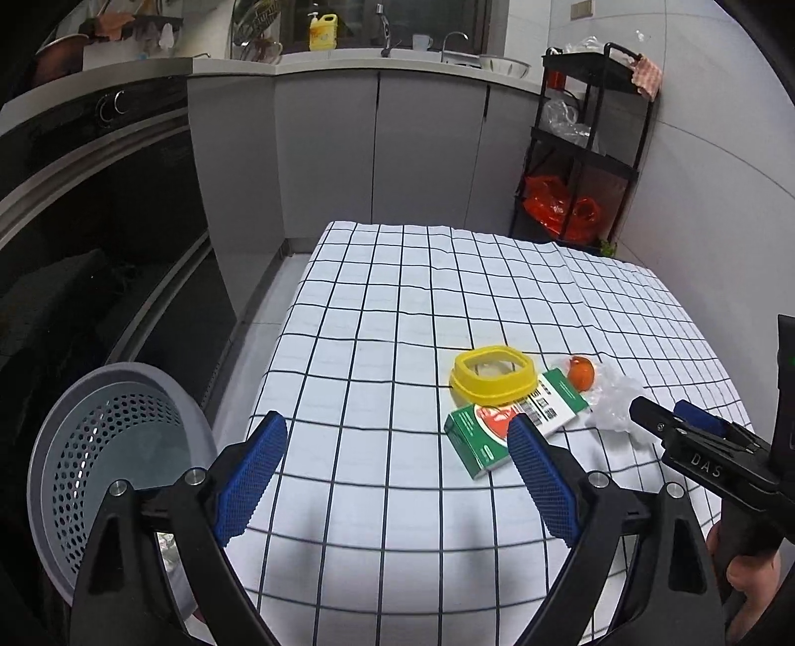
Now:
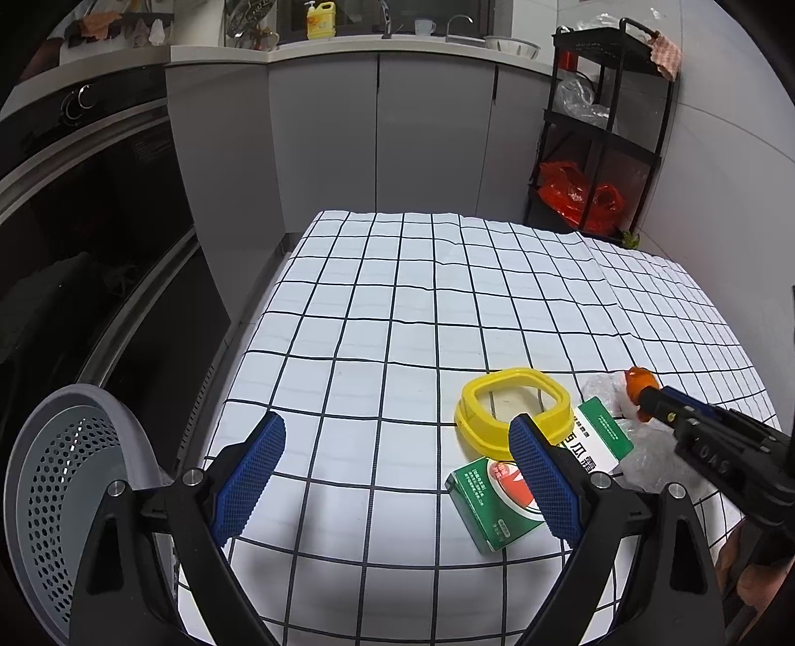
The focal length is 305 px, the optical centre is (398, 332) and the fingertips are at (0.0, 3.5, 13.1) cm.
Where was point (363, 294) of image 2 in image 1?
[374, 291]
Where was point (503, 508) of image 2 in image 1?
[487, 438]
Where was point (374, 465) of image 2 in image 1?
[391, 414]
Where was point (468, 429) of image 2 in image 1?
[459, 385]
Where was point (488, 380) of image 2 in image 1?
[474, 353]
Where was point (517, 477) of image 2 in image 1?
[497, 417]
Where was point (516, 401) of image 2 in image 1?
[494, 366]
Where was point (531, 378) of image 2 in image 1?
[507, 353]
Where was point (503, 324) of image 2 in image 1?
[485, 316]
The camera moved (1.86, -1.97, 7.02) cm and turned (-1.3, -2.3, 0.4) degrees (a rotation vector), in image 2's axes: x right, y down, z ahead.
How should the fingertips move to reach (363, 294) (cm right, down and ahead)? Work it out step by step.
Same point in image 1: (374, 291)
Lens distortion: small
With the camera's turn undone = (374, 291) rotated by (1.3, 2.3, -0.4) degrees = (386, 284)
Disparity in x = 386 − 363 = 23 px
Pixels from centre = 386 − 398 = -12 px
Depth = (focal length × move right − pixels from centre × move ahead) ÷ disparity = (305 × 1.86 − (-12) × 7.02) ÷ 23 = (567.3 − (-84.24)) ÷ 23 = 651.54 ÷ 23 = 28.3 cm
Right of the camera = (x − centre x) × depth ÷ focal length = (363 − 398) × 28.3 ÷ 305 = -3.2 cm
Down from the camera = (y − centre y) × depth ÷ focal length = (294 − 332) × 28.3 ÷ 305 = -3.5 cm
Offset = (right, down, depth) − fingertips = (-3.2, -3.5, 28.3) − (0.0, 3.5, 13.1) = (-3.2, -7.0, 15.2) cm
If I closed now, would that point be between the fingertips? no
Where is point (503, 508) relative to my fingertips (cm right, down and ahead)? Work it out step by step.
Same point in image 1: (487, 438)
Lens distortion: too large to triangulate
Estimated depth ≈ 13.1 cm
Right of the camera ≈ 5.4 cm
Down from the camera ≈ 9.0 cm
Offset = (right, down, depth) − fingertips = (5.4, 9.0, 13.1) − (0.0, 3.5, 13.1) = (5.4, 5.5, 0.0) cm
If I closed now, would that point be between the fingertips? no
